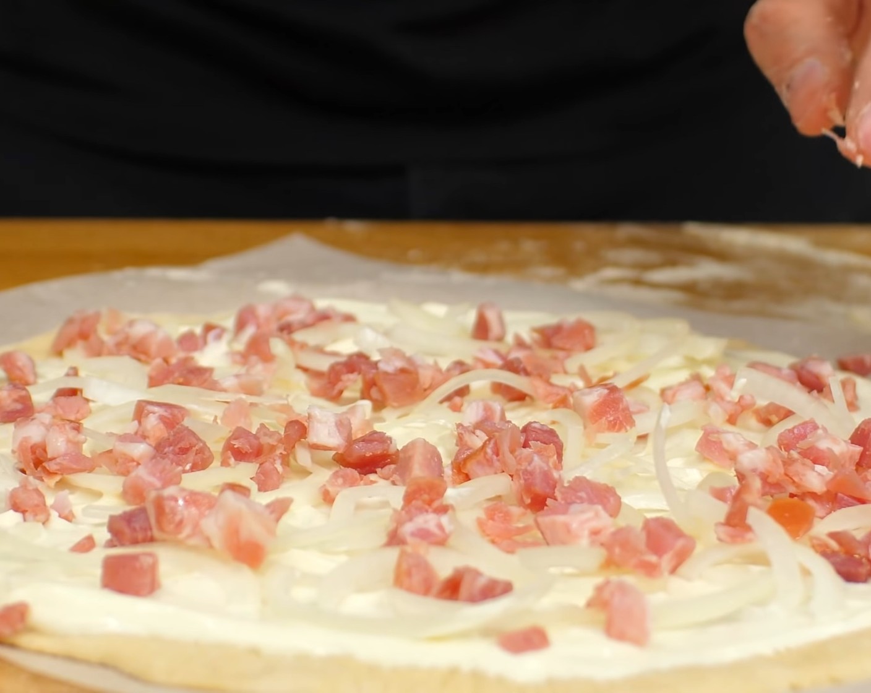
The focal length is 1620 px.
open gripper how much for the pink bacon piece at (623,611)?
0.01 m

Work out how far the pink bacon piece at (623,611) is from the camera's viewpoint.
0.37 m

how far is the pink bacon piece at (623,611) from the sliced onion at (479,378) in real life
0.12 m

